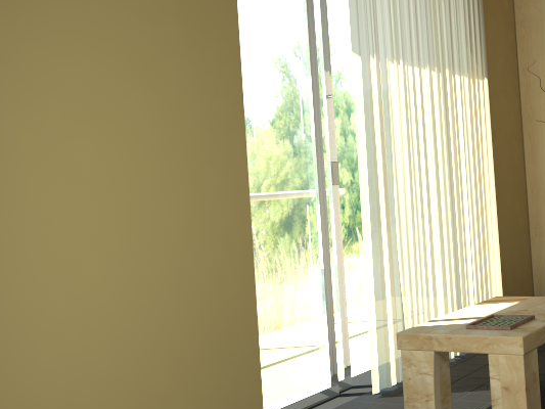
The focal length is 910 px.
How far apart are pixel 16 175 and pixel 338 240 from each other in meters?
2.17

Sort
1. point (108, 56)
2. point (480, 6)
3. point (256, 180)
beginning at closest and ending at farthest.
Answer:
point (108, 56), point (256, 180), point (480, 6)

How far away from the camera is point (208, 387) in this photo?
3306 mm

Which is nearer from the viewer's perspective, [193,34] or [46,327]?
[46,327]

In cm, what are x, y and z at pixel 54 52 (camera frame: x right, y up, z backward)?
(-67, 46, -277)

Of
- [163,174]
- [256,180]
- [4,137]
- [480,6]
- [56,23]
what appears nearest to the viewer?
[4,137]

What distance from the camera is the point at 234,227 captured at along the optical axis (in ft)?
11.4

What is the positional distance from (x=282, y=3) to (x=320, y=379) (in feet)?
5.77

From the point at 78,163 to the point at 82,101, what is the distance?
0.64ft

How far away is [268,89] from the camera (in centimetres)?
402

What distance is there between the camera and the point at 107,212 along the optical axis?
9.60 ft

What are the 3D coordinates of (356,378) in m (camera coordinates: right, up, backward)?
(0.43, -0.90, -4.71)

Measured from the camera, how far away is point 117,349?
2934 mm

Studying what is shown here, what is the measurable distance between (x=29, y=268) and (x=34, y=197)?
0.68 ft

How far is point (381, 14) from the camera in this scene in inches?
178

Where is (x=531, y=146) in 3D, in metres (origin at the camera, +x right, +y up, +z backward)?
(1.79, 0.40, -6.25)

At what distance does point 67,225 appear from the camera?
278 cm

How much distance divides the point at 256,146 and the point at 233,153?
433 mm

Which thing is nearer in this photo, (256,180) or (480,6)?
(256,180)

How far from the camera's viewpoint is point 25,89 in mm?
2667

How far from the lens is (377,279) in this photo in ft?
14.3

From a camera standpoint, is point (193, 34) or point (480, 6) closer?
point (193, 34)

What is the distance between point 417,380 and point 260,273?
811mm
